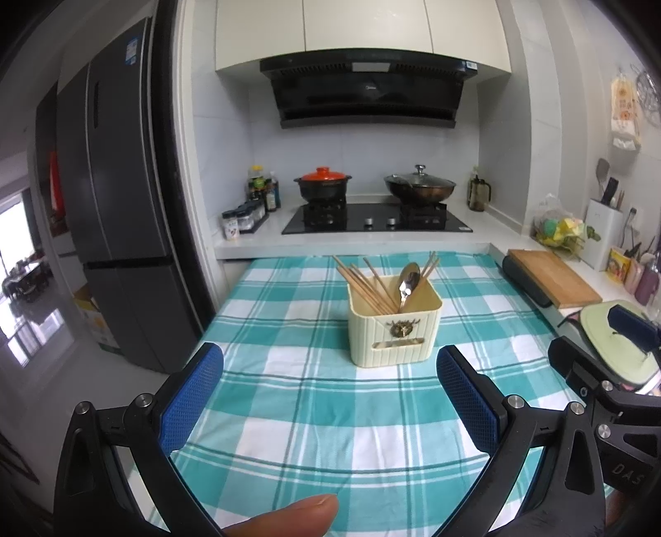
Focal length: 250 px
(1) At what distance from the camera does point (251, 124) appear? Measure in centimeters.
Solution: 115.2cm
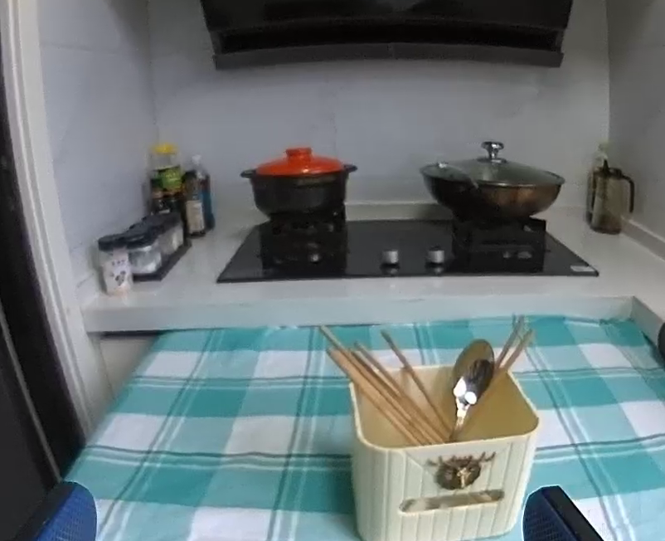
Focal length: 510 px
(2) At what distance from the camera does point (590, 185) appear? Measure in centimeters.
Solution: 129.8cm
